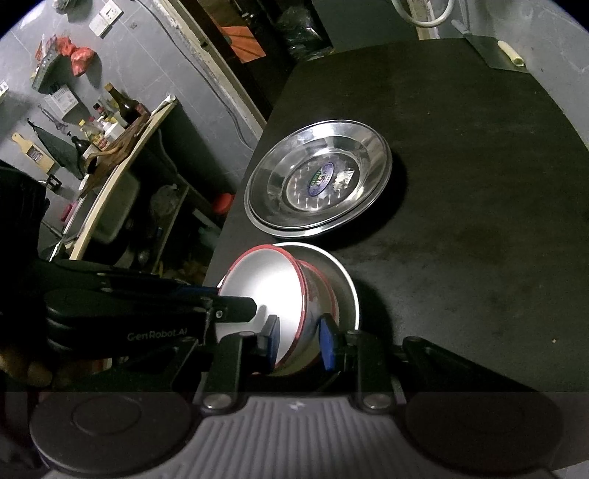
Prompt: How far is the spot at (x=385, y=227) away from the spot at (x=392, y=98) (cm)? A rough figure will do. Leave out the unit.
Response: 24

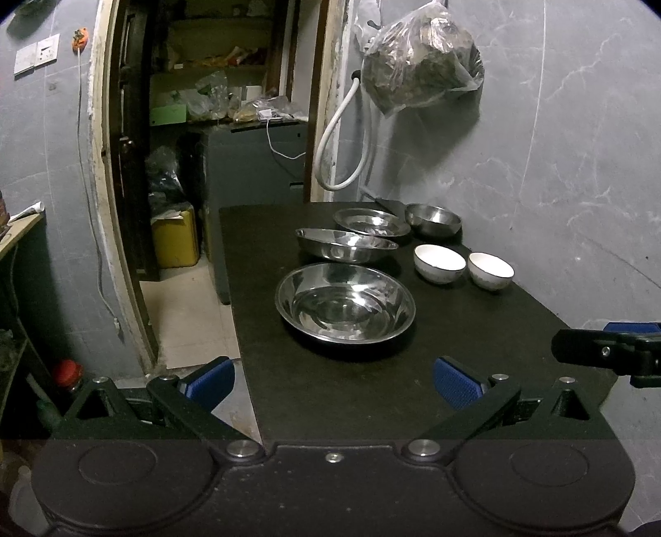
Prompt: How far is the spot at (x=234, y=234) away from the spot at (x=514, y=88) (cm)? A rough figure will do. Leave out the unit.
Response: 61

